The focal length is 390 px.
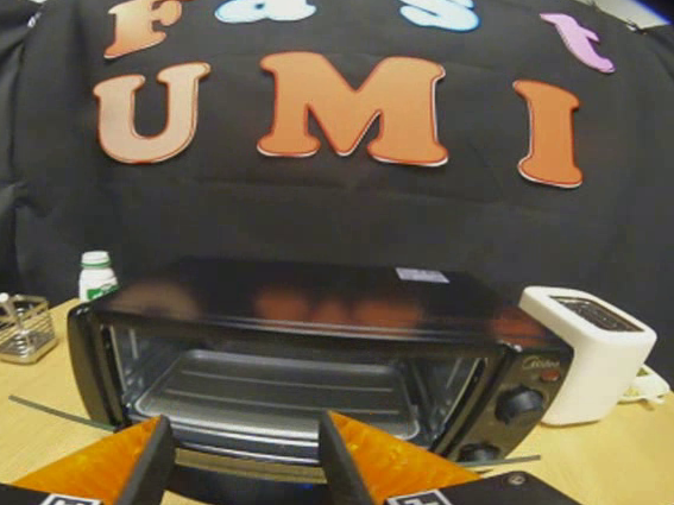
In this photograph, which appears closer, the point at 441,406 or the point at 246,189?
the point at 441,406

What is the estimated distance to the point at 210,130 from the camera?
73.0cm

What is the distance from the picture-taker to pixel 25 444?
0.24m

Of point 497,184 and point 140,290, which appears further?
point 497,184

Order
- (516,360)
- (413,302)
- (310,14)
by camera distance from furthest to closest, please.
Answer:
(310,14) → (413,302) → (516,360)

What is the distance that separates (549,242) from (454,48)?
49.1 cm

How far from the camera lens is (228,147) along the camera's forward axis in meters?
0.74

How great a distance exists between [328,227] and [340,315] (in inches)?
20.37

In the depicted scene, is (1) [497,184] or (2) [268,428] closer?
(2) [268,428]

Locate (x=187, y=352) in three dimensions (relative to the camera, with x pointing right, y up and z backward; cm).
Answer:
(-16.0, -12.4, -38.6)

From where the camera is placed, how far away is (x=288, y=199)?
758 mm

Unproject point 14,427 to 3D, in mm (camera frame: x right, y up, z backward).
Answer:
(-324, -207, -260)

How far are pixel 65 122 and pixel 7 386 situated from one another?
0.75 m

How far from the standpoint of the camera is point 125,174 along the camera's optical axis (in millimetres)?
764

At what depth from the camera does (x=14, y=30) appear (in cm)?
63.4

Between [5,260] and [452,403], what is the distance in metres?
1.15

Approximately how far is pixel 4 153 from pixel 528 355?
47.81 inches

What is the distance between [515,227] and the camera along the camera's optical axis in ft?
2.46

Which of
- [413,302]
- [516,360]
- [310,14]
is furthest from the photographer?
[310,14]

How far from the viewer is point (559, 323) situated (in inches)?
17.68

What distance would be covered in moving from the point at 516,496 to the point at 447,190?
718mm

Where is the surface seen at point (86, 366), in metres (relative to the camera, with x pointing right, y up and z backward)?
(-0.178, -0.093, -0.226)

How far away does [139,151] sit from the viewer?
752mm
